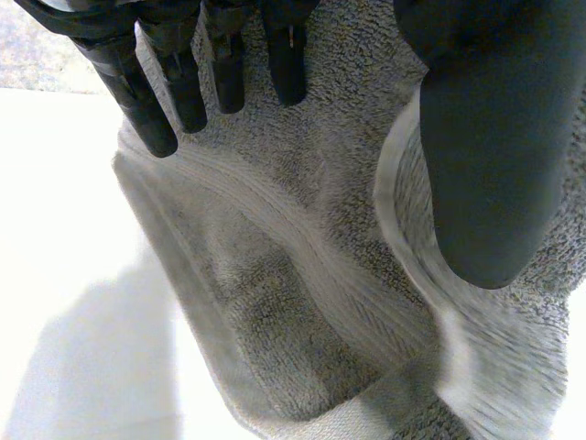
Check whether the distance from the camera to the point at (48,63) is below 0.2 m. Return JSON.
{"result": false}
